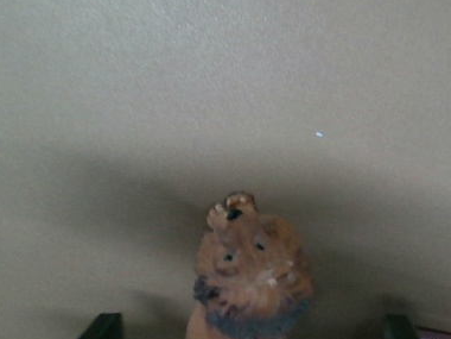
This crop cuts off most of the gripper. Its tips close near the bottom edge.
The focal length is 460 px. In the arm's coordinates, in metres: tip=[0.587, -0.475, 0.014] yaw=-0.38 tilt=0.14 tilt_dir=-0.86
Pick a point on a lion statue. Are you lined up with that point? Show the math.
Lion statue: at (245, 302)
Spot straight below the gripper: (255, 326)
Offset right in the picture ≈ -0.004 m
Offset up in the picture ≈ 0.025 m
Picture right, in the arm's axes = (cos(yaw), sin(yaw)) = (cos(-0.38), sin(-0.38)) = (0.929, -0.371)
Picture up, in the arm's axes = (-sin(yaw), cos(yaw)) = (0.371, 0.929)
Move = offset right × picture right + offset up × picture up = -0.004 × (0.929, -0.371) + 0.025 × (0.371, 0.929) = (0.006, 0.025) m
New position = tip + move = (0.587, -0.475) + (0.006, 0.025) = (0.593, -0.450) m
Length of the move = √(0.006² + 0.025²) = 0.026 m
Lined up (within 0.02 m)? 0.026 ≥ 0.02, so no
